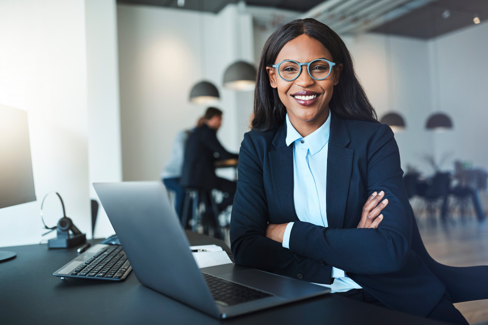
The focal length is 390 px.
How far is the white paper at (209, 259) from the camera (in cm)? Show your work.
Edges: (195, 260), (229, 257)
True span ≈ 9.8 cm
Apparent span = √((229 - 195)² + (260 - 257)²) = 34 px
Depth = focal length × true span / apparent span = 390 × 9.8 / 34 = 112.4 cm
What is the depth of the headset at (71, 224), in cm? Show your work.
Edges: (50, 192), (74, 235)
True span ≈ 19.2 cm
Apparent span = √((74 - 50)² + (235 - 192)²) = 49 px
Depth = focal length × true span / apparent span = 390 × 19.2 / 49 = 152.8 cm
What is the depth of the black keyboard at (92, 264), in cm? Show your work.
Edges: (53, 272), (128, 274)
True span ≈ 20.3 cm
Apparent span = √((128 - 53)² + (274 - 272)²) = 75 px
Depth = focal length × true span / apparent span = 390 × 20.3 / 75 = 105.6 cm
